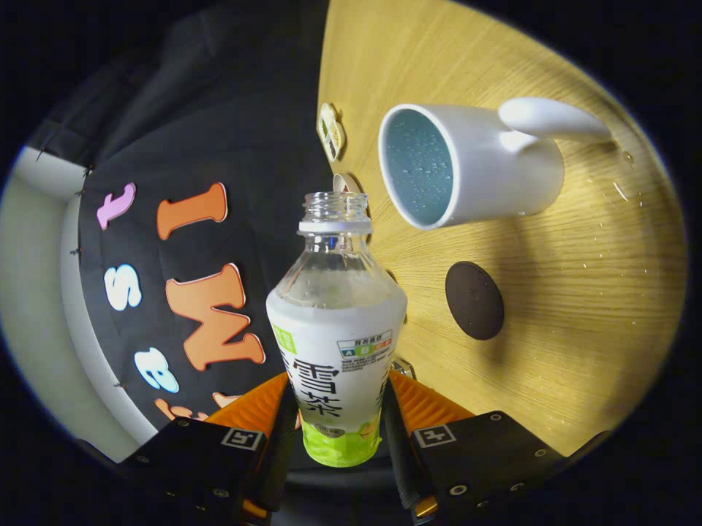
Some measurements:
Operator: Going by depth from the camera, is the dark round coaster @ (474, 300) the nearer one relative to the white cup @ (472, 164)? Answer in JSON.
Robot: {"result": false}
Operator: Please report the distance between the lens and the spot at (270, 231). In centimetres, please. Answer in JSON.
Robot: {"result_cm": 69.6}
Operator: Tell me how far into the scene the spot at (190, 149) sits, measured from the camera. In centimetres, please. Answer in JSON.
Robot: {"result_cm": 68.7}
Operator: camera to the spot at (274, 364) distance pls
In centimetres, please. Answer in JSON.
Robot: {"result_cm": 66.3}
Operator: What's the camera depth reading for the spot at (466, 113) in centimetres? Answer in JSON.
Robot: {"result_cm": 8.4}
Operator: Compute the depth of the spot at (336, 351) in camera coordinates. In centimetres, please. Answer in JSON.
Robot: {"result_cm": 8.4}
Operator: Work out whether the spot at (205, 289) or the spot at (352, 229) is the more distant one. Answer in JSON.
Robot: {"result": "spot at (205, 289)"}
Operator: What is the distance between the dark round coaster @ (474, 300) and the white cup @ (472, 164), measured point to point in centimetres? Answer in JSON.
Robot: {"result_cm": 20.0}
